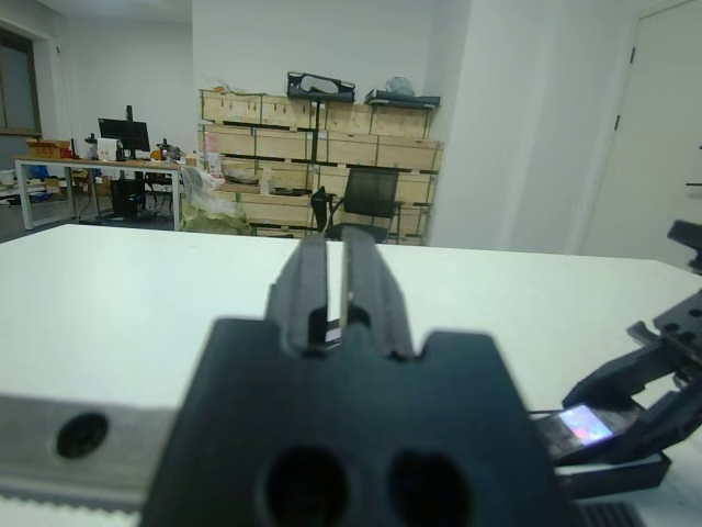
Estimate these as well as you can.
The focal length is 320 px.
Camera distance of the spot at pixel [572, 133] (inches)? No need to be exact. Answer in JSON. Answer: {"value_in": 94}
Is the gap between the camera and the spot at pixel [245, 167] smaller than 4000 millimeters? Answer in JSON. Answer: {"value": true}
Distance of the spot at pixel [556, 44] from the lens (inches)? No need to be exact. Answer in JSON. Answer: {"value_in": 89}
